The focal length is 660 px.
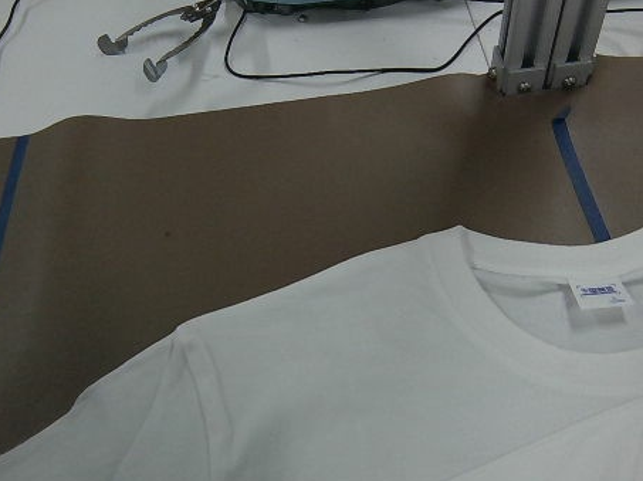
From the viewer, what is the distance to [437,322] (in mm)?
383

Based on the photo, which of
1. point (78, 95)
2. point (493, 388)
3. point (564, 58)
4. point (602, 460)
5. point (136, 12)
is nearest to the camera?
point (602, 460)

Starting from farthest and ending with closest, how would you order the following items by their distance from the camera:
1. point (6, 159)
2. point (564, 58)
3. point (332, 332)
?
point (6, 159), point (564, 58), point (332, 332)

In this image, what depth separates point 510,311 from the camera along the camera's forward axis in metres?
0.383

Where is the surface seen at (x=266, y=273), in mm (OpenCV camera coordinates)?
(-35, 21, 417)

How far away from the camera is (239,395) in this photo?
36.8 centimetres

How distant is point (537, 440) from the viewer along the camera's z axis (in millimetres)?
336

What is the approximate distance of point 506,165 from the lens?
45.0 centimetres

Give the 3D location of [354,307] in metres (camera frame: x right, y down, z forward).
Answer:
(0.020, 0.040, 0.395)

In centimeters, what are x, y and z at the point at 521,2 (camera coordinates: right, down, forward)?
(13.0, -15.5, 42.6)

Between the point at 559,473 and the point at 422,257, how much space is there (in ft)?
0.482

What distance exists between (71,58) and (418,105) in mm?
443

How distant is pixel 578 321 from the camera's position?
1.230 ft

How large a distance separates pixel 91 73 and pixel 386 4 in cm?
33.7

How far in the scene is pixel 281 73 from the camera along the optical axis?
696 millimetres

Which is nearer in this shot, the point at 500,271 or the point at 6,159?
the point at 500,271

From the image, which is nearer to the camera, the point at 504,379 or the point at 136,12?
the point at 504,379

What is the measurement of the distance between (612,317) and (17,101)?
0.623 metres

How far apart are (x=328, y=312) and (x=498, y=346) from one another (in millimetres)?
100

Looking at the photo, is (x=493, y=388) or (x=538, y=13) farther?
(x=538, y=13)

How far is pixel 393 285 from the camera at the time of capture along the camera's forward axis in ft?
1.314

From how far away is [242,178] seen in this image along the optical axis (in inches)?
18.39

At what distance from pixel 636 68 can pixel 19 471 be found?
495 millimetres
